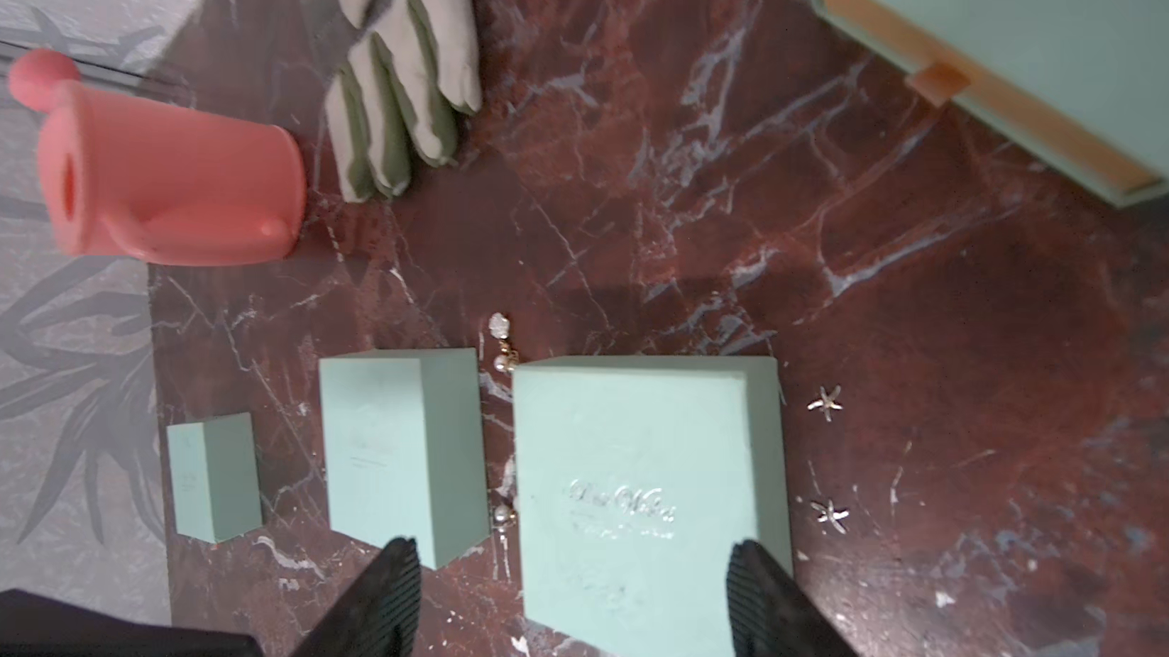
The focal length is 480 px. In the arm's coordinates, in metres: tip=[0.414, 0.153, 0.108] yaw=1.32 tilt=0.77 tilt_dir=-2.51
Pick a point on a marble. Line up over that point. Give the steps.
Marble: at (708, 187)
Going straight down, the gripper lands at: (696, 463)
Gap right in the picture: about -0.009 m, ignoring height (the point only appears right of the landing spot because of the viewpoint)
Gap up in the picture: about 0.084 m
Picture right, in the arm's axes = (cos(yaw), sin(yaw)) = (cos(1.32), sin(1.32)) = (0.248, 0.969)
Picture up, in the arm's axes = (-sin(yaw), cos(yaw)) = (-0.969, 0.248)
Move = gap right * picture right + gap up * picture up = -0.009 * (0.248, 0.969) + 0.084 * (-0.969, 0.248) = (-0.084, 0.012) m
New position = tip + move = (0.414, 0.153) + (-0.084, 0.012) = (0.330, 0.165) m
Length of the move = sqrt((-0.084)^2 + 0.012^2) = 0.085 m
Lined up to begin with (within 0.02 m)? 0.085 >= 0.02, so no
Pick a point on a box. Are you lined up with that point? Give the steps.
Box: at (401, 400)
Going straight down, the gripper lands at: (696, 463)
Gap right in the picture: about -0.146 m
Gap up in the picture: about -0.002 m
Picture right, in the arm's axes = (cos(yaw), sin(yaw)) = (cos(1.32), sin(1.32)) = (0.248, 0.969)
Picture up, in the arm's axes = (-sin(yaw), cos(yaw)) = (-0.969, 0.248)
Move = gap right * picture right + gap up * picture up = -0.146 * (0.248, 0.969) + (-0.002) * (-0.969, 0.248) = (-0.034, -0.142) m
New position = tip + move = (0.414, 0.153) + (-0.034, -0.142) = (0.380, 0.011) m
Length of the move = sqrt((-0.034)^2 + (-0.142)^2) = 0.146 m
Lined up (within 0.02 m)? 0.146 >= 0.02, so no
